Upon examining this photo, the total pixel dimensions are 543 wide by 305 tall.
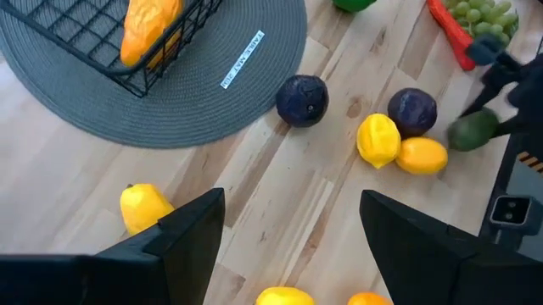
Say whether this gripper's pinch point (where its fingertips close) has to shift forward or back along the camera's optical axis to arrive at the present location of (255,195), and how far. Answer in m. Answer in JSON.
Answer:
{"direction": "forward", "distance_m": 0.224}

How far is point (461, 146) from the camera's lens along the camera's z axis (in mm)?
366

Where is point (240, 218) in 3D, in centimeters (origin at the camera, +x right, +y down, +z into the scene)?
(-3.9, 7.5, 32.5)

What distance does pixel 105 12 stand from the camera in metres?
0.33

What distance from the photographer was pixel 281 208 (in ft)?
1.11

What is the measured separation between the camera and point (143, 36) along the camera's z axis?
0.28m

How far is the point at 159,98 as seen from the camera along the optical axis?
325 millimetres

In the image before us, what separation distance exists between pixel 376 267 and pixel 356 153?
0.15 m

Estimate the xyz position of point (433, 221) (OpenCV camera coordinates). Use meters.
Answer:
(0.045, 0.019, 0.077)

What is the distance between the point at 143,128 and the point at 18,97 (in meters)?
0.13

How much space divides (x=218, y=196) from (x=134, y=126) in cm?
26.2

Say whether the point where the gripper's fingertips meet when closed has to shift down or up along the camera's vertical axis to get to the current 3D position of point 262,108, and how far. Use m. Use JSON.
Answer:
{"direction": "up", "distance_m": 0.078}

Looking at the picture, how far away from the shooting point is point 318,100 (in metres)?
0.32

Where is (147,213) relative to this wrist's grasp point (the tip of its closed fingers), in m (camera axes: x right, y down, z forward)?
(-0.133, 0.038, 0.156)

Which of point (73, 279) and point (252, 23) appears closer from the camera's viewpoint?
point (73, 279)

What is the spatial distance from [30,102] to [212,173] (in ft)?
0.69

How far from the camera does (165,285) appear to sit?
0.193 ft

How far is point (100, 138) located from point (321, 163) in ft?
0.87

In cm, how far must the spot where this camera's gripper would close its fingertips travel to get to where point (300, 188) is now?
24.1

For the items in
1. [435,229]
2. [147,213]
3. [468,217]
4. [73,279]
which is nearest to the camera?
[73,279]

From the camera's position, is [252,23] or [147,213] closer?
[147,213]

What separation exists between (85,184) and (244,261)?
0.20m

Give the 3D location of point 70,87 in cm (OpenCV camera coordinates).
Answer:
(-22.8, -7.6, 30.6)

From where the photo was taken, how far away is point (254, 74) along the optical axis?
1.175ft

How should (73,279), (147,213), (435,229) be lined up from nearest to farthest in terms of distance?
(73,279) → (435,229) → (147,213)

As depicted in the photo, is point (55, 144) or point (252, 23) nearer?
point (55, 144)

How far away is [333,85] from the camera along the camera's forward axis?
0.38 metres
